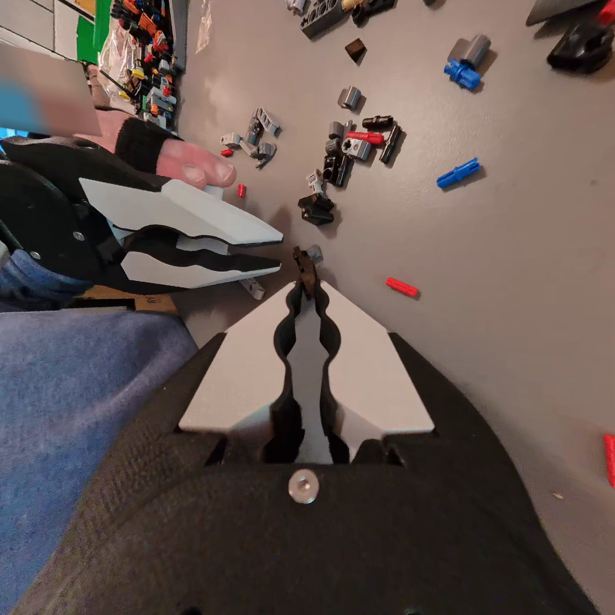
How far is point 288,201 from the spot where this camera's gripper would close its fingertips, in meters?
0.071

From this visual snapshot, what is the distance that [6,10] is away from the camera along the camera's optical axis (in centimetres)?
379.4

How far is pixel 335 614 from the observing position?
0.036m

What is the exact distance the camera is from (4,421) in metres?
0.165

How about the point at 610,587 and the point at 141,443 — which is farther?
the point at 610,587

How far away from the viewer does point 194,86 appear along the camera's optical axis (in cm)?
28.7

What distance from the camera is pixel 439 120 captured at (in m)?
0.115

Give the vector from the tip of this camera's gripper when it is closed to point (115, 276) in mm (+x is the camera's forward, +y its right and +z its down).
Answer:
(20, -129, -6)

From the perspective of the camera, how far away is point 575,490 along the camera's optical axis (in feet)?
0.289

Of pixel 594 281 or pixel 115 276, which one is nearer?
pixel 594 281

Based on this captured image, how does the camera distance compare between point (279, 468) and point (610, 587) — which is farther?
point (610, 587)

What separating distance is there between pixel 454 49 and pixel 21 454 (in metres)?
0.314

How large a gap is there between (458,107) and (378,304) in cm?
9.2

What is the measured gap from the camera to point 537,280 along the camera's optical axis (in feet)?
0.308

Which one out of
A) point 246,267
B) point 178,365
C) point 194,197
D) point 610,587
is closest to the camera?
point 610,587

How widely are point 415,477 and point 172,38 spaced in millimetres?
462

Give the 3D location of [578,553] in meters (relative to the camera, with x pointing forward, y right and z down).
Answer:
(0.088, 0.092, 0.084)

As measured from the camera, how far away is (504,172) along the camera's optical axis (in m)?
0.100

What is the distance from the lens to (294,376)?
186mm

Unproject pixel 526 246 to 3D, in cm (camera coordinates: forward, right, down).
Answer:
(9.6, 8.1, -2.3)

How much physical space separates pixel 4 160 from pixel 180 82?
0.276 metres

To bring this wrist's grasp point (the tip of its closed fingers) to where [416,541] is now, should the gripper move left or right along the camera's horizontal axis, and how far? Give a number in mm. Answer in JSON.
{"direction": "right", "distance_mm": 18}

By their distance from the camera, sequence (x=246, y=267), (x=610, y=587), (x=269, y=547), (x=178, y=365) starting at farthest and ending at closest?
1. (x=178, y=365)
2. (x=246, y=267)
3. (x=610, y=587)
4. (x=269, y=547)

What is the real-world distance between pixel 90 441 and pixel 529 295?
26.5 centimetres

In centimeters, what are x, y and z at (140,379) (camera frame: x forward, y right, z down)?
(22.4, -14.5, 6.3)

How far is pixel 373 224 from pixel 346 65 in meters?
0.095

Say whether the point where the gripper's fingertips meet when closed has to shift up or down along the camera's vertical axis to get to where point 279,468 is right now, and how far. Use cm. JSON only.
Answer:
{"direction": "down", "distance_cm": 4.7}
